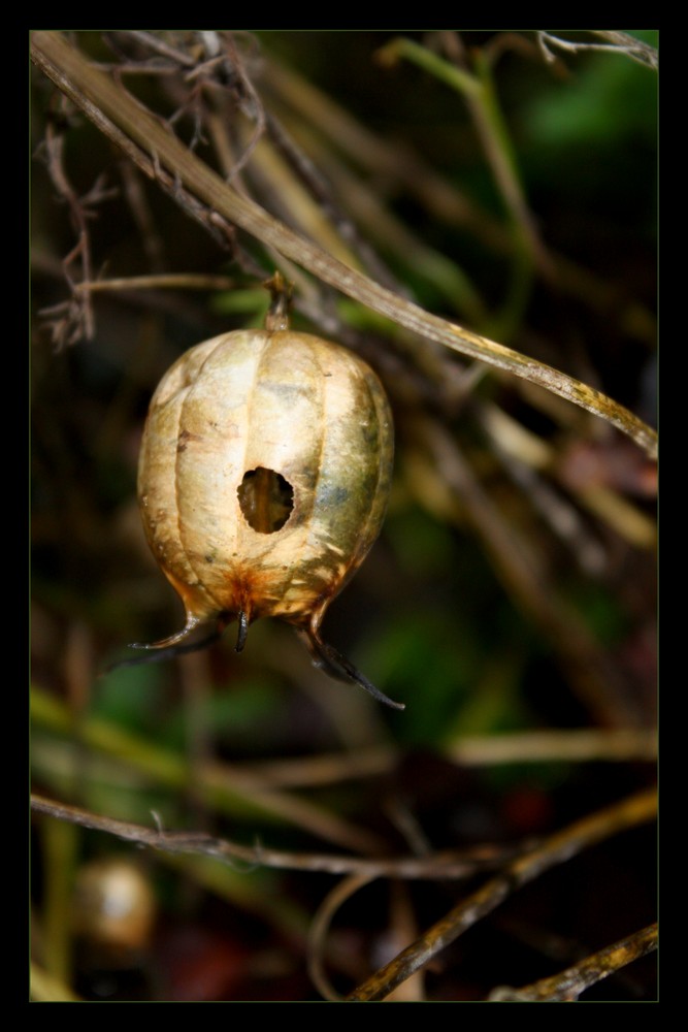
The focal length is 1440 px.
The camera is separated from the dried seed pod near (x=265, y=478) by 9.8 cm.
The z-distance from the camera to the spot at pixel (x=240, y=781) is 14.6 cm.
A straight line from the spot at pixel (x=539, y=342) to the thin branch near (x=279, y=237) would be 5.6 cm long.
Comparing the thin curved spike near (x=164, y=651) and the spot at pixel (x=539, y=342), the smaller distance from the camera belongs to the thin curved spike near (x=164, y=651).
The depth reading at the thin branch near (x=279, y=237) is 9.6 cm.
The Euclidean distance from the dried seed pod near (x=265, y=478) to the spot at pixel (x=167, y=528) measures 0.9 cm.
